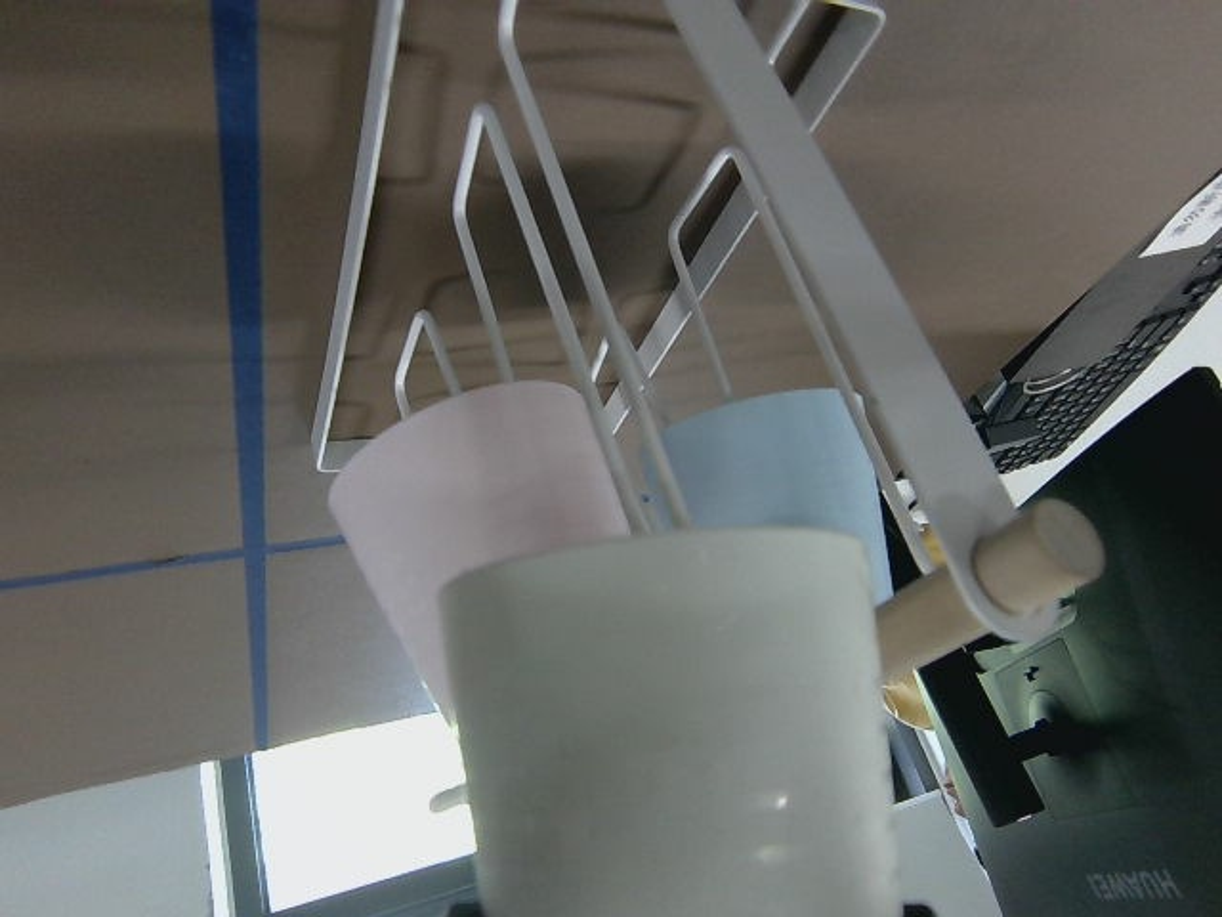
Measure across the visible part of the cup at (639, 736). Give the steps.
Actual size ≈ 5.6 cm
Edge pixels: (465, 752), (881, 714)
Apparent size = sqrt((881 - 465)^2 + (752 - 714)^2) = 418 px
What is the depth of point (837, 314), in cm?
16.3
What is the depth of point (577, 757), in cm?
10.2
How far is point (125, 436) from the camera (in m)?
0.322
